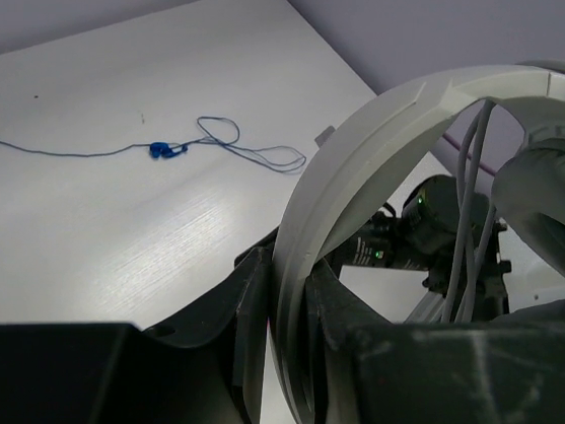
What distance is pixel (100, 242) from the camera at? 0.529 m
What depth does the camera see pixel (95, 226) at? 0.536 m
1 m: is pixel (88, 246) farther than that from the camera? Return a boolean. false
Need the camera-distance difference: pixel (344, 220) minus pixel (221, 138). -0.537 m
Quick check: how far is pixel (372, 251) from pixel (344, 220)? 0.282 m
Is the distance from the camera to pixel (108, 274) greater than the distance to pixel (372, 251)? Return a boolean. true
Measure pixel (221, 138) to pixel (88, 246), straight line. 0.265 m
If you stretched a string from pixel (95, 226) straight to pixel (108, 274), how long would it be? 0.068 m
